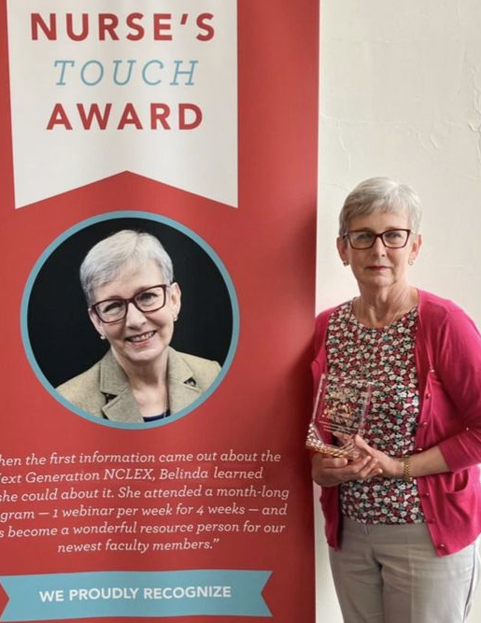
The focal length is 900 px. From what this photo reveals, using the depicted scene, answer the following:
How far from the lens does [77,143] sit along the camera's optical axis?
220 cm

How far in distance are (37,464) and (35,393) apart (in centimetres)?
18

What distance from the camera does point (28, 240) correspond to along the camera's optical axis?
218 cm

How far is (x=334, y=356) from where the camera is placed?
7.25 ft

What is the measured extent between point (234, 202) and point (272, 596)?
989mm

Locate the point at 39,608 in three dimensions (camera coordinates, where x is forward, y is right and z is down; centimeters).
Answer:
(219, -50, 74)

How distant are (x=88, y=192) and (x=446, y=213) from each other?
99 centimetres

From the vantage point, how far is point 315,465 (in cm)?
216

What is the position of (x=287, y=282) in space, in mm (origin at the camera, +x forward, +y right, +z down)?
(2263, 114, -69)

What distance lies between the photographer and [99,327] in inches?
86.5

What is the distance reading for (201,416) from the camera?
2227mm

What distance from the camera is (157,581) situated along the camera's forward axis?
7.26ft

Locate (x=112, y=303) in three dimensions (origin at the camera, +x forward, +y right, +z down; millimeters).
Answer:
(2196, -311, -20)

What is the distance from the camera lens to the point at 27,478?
2.19 m

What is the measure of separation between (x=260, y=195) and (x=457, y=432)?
0.73m

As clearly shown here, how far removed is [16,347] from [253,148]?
75cm

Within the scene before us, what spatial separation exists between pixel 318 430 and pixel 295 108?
0.77 m

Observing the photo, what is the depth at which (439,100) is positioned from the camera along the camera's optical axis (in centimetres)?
252
